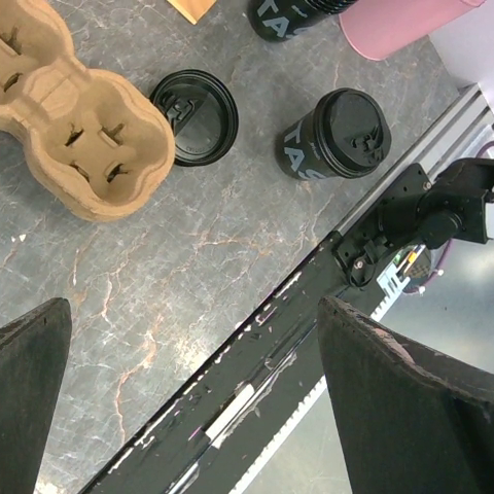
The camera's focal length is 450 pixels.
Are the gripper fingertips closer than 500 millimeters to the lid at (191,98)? yes
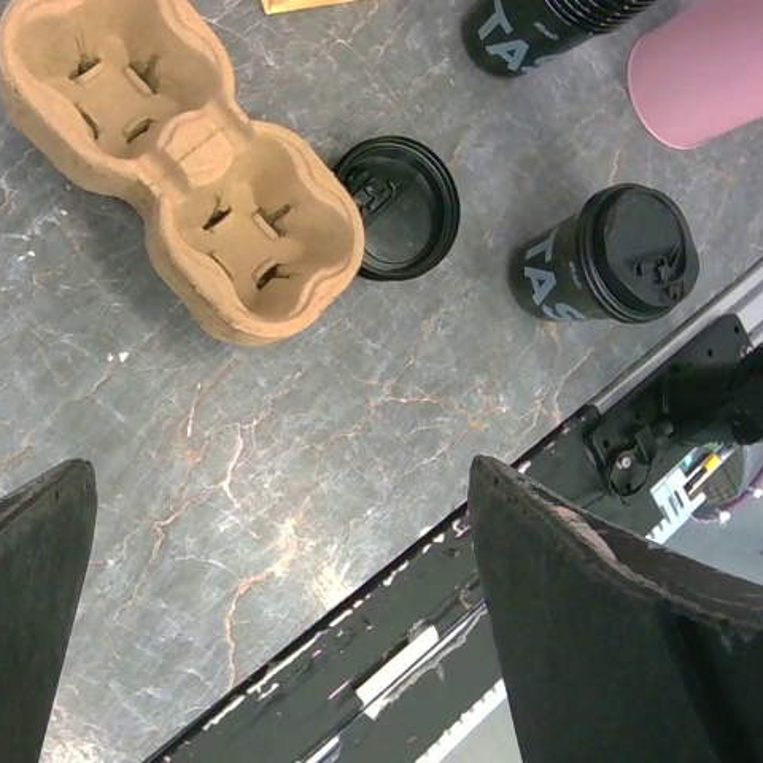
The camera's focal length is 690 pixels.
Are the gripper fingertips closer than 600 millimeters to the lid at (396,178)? yes
